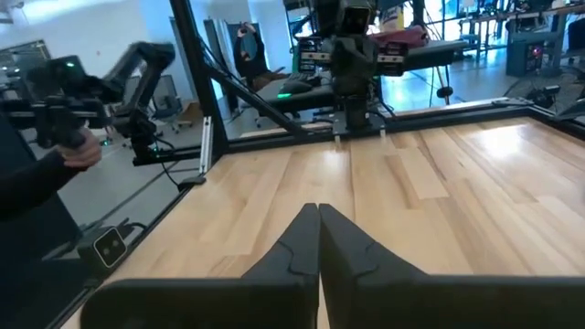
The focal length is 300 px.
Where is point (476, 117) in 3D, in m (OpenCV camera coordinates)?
(0.420, -0.110, 0.661)

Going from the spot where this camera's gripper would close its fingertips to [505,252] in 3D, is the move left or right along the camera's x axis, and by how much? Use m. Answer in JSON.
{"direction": "right", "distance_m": 0.217}

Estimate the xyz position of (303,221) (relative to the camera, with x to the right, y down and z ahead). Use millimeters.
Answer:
(4, 16, 88)

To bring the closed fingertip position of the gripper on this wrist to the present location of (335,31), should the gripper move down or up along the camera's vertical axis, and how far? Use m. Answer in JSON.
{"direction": "up", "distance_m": 0.244}

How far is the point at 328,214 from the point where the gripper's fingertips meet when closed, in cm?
1.5

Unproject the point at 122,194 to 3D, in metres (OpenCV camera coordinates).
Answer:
(-1.617, 0.270, 2.856)

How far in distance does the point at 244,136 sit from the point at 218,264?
507mm

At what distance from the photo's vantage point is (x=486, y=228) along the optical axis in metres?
0.347

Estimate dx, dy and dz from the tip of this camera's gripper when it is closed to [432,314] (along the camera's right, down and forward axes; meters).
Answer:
(0.008, 0.001, -0.071)

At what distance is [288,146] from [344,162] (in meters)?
0.193

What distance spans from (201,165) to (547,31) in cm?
457.4

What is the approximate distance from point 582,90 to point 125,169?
15.022 feet

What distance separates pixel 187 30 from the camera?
67.2 cm

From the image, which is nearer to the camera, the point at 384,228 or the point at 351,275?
the point at 351,275

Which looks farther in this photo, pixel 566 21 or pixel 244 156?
pixel 566 21

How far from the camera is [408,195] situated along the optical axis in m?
0.443

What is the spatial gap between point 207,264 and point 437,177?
1.219 feet

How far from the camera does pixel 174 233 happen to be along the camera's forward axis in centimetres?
47.2

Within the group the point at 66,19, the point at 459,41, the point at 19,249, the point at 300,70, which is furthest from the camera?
the point at 66,19

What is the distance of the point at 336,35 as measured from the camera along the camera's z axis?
46.2 centimetres

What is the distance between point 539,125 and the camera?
0.579 meters

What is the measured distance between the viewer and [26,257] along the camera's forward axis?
6.293ft

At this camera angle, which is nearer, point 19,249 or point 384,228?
point 384,228

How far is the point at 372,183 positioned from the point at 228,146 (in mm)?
426

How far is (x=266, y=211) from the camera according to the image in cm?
48.0

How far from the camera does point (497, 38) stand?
3.953 metres

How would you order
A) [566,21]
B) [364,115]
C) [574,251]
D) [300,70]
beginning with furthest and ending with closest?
[566,21]
[364,115]
[300,70]
[574,251]
